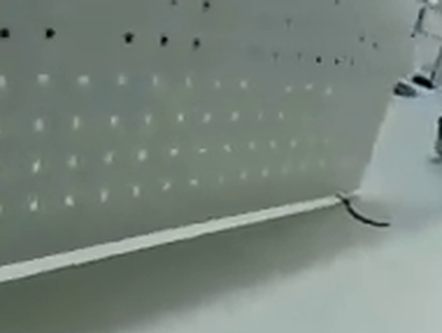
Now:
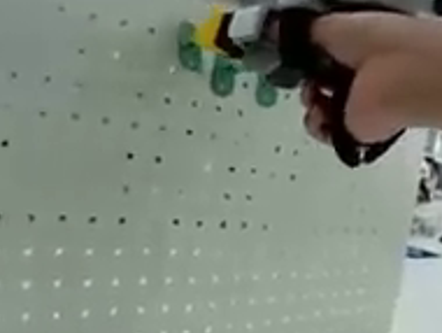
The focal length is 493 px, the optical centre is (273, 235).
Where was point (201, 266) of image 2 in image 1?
[102, 61]
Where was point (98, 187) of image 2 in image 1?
out of view
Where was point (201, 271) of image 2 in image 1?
[101, 69]
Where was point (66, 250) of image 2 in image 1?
out of view
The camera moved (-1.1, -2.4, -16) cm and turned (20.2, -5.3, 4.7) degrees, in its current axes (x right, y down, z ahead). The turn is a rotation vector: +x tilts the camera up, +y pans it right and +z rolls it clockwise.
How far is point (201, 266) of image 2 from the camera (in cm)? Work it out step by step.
Same point in image 1: (102, 61)
Lens distortion: too large to triangulate
Estimated depth ≈ 44.6 cm
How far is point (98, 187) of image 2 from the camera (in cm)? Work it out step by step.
Same point in image 1: out of view, so can't triangulate
Estimated depth ≈ 36.3 cm
